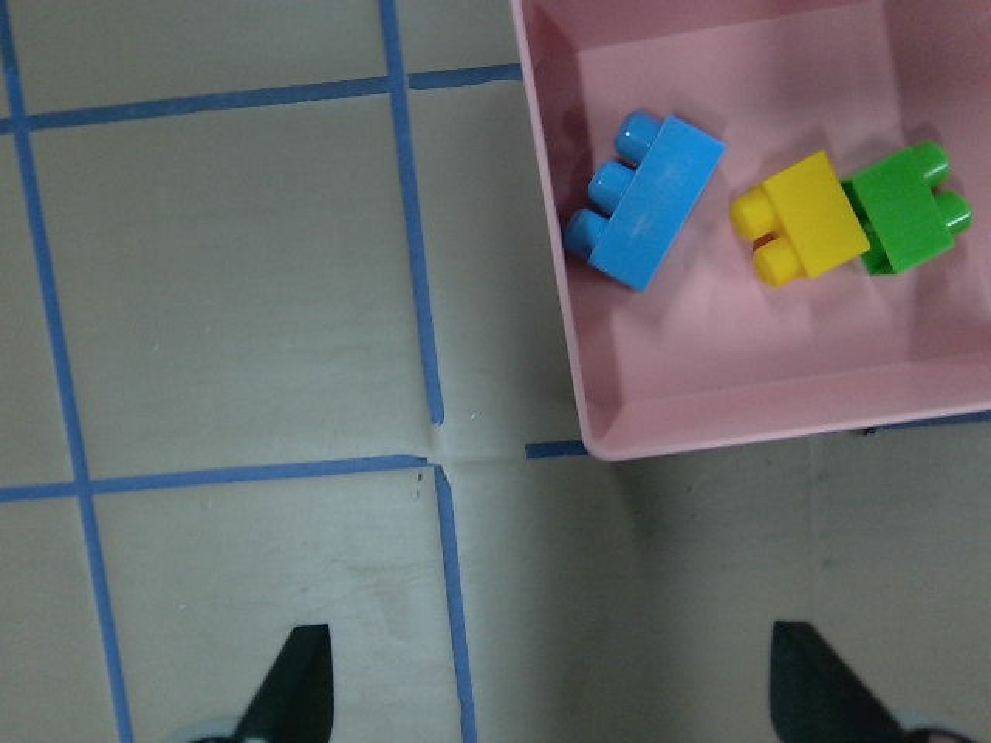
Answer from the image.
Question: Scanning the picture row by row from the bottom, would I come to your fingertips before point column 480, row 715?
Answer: No.

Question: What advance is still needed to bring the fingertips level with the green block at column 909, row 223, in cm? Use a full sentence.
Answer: Projected onto the approach axis, the distance from the fingertips to the green block at column 909, row 223 comes to 26.2 cm.

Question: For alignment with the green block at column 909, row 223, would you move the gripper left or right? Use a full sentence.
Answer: Horizontally, the green block at column 909, row 223 is offset from the gripper to the right.

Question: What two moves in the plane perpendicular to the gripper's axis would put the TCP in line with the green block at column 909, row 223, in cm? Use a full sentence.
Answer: To line the gripper up with the green block at column 909, row 223 in its own frame, it should move 21.8 cm right and 11.4 cm up.

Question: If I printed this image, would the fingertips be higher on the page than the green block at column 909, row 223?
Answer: No.

